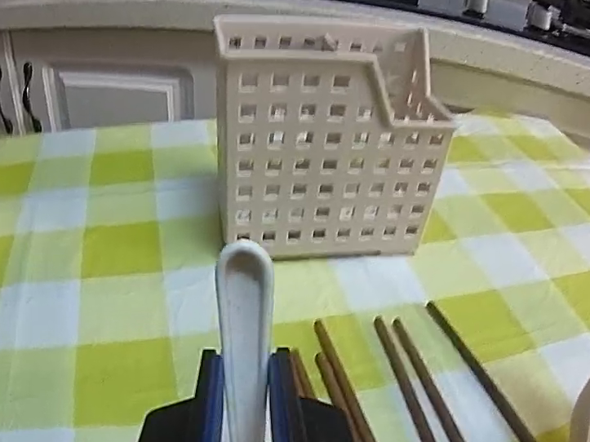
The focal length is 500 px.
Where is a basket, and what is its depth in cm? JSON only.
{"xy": [332, 131], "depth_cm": 28.2}
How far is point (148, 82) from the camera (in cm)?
71.2
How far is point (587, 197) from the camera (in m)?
0.436
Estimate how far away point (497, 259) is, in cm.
35.4
